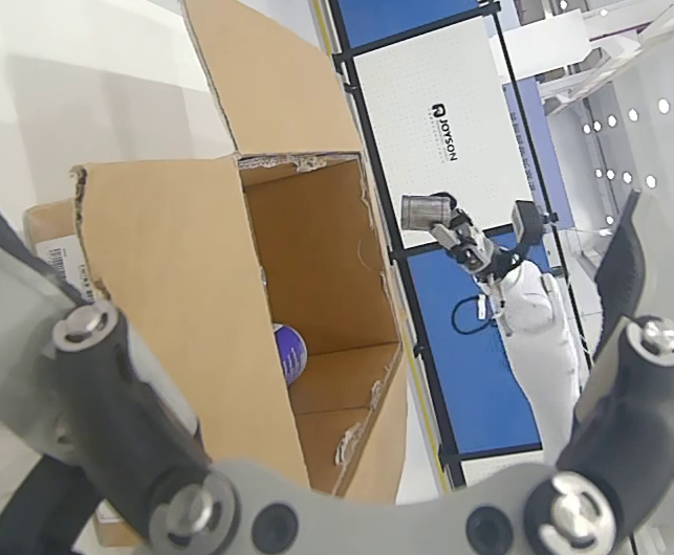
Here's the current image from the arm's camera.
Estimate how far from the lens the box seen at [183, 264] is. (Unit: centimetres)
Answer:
23.2
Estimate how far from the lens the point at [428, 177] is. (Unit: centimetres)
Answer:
314.6
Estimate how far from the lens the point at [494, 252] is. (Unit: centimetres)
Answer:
75.8
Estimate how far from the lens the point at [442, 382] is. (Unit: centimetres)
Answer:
347.9
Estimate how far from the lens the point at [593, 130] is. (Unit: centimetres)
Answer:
619.1
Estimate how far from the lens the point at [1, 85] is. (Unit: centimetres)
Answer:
33.2
